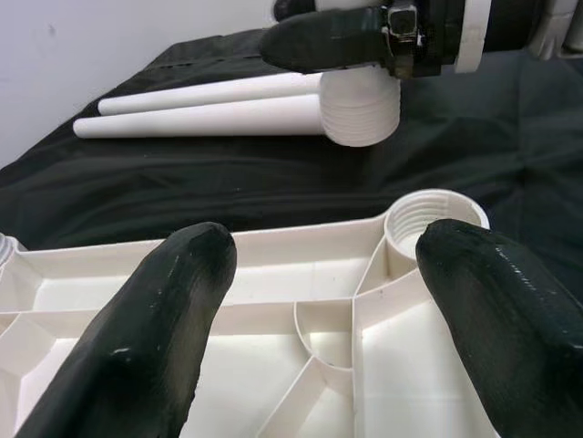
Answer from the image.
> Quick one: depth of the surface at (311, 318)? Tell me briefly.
From the lens, the surface at (311, 318) is about 7.7 inches away.
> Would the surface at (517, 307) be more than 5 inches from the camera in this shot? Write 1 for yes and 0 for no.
0
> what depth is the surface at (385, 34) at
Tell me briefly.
The surface at (385, 34) appears at a camera distance of 6.6 inches.
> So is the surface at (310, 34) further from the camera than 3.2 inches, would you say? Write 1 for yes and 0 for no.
1
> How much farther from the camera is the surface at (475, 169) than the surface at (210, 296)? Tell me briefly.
The extra depth of the surface at (475, 169) over the surface at (210, 296) is 7.2 inches.
